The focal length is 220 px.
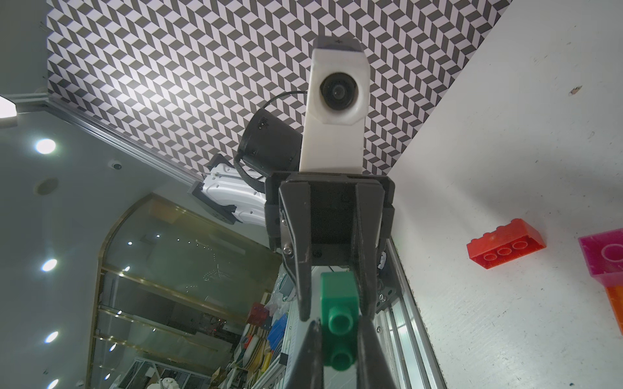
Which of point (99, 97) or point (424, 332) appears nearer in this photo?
point (424, 332)

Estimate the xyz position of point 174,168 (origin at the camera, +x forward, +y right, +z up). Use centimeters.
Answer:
(63.7, -44.8, 9.4)

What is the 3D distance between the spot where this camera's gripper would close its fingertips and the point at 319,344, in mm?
26

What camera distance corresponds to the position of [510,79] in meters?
0.35

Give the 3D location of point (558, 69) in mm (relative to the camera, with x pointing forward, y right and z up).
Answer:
(287, 306, 167)

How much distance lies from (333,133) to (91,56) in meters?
0.73

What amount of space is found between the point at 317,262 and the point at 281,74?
0.52 metres

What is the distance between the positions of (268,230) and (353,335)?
11.3 cm

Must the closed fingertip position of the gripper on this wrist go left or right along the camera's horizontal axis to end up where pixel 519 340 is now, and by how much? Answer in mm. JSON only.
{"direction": "right", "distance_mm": 169}

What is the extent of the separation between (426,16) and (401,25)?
56 millimetres

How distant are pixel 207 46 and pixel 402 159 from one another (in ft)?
1.76

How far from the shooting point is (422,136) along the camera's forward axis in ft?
1.75

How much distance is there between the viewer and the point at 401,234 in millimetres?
413

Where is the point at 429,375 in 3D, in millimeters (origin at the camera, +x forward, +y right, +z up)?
(253, 120, -187)

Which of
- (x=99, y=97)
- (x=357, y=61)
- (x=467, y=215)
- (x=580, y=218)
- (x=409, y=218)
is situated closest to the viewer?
(x=357, y=61)

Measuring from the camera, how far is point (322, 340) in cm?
7.5

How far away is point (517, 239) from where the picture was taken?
22.1cm

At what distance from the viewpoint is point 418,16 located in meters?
0.50

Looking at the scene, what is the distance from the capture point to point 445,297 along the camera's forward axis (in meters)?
0.28

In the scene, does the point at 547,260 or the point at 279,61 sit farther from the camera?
the point at 279,61

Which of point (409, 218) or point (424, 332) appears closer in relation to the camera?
point (424, 332)

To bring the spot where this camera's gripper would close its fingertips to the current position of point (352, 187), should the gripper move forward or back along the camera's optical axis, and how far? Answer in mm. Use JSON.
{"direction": "forward", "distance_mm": 56}

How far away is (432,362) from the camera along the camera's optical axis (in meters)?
0.26

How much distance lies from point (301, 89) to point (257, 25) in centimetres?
15.5

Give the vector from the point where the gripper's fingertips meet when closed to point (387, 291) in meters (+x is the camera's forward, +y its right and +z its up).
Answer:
(0.268, 0.097, -0.087)

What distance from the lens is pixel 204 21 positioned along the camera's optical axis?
486mm

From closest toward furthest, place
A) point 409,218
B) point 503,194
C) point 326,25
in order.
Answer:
point 503,194 < point 409,218 < point 326,25
